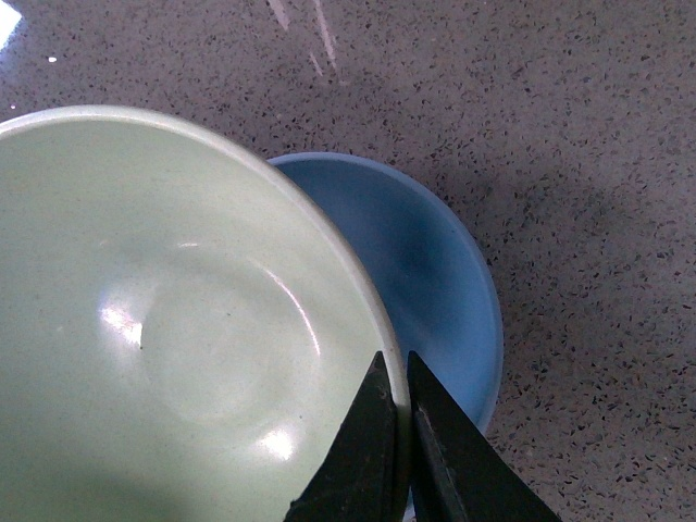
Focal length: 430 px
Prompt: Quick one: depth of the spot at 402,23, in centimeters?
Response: 21.6 cm

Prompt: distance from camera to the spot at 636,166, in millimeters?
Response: 183 mm

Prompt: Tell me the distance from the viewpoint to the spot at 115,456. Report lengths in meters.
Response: 0.140 m

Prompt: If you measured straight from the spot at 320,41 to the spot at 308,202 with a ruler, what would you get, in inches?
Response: 7.1 in

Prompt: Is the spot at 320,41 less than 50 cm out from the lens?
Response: yes

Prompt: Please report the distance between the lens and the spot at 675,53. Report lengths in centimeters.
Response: 18.6 cm

